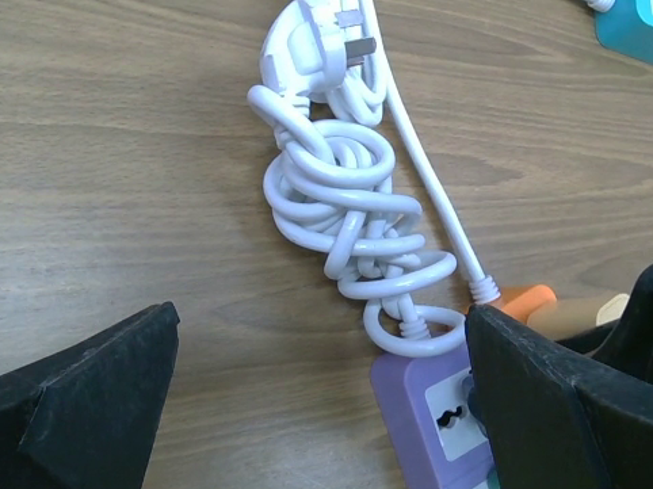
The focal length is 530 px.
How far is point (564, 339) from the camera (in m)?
0.219
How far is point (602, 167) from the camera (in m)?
0.341
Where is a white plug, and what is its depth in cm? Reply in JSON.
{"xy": [306, 56], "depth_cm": 19.7}
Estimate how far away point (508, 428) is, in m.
0.118
